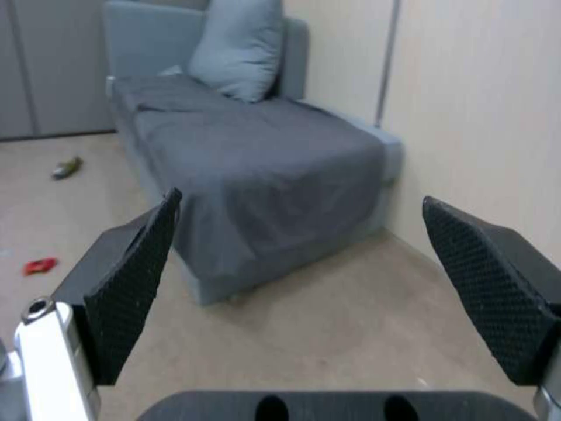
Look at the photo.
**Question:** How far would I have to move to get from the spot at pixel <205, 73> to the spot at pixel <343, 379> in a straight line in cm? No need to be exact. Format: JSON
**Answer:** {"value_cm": 108}

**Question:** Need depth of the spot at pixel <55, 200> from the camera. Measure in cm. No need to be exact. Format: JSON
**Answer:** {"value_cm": 105}

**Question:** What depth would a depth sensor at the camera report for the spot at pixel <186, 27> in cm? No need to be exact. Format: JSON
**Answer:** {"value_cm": 126}

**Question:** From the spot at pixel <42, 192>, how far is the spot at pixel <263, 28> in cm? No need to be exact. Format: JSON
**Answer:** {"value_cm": 100}

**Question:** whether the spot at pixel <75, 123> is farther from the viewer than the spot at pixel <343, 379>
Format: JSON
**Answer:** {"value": true}

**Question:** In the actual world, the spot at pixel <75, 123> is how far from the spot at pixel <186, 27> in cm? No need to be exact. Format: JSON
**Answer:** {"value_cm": 75}

